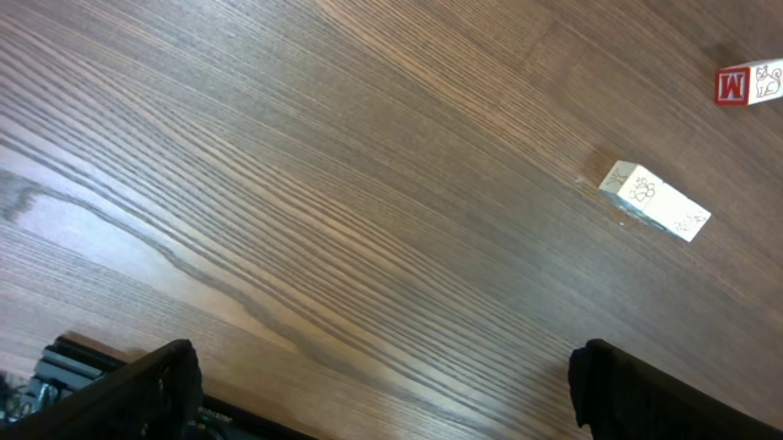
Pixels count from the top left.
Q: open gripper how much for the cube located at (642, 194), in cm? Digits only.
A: 3.5
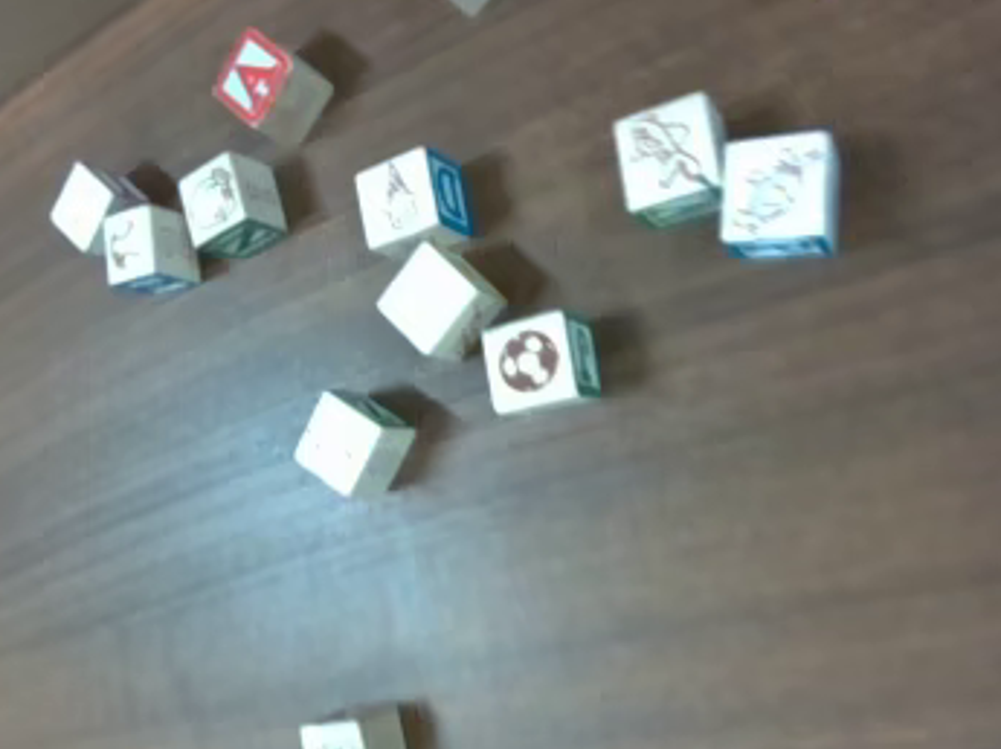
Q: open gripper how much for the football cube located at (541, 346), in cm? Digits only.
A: 3.7
